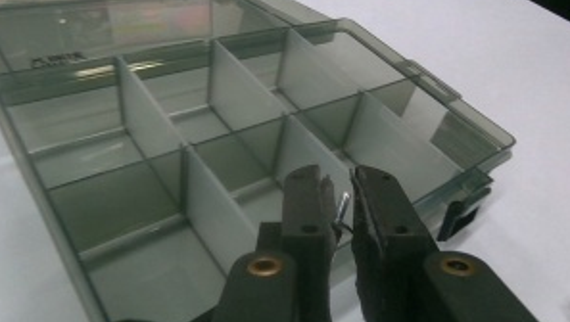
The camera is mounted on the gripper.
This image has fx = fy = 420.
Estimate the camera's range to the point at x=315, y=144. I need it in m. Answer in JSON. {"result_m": 0.170}
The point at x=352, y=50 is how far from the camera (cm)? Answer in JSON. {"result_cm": 26.4}
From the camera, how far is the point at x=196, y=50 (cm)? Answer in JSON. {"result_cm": 20.8}
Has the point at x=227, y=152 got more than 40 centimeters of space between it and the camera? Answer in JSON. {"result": false}
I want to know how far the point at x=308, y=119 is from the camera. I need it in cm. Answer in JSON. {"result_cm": 19.2}
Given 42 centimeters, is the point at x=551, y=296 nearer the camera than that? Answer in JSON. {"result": true}
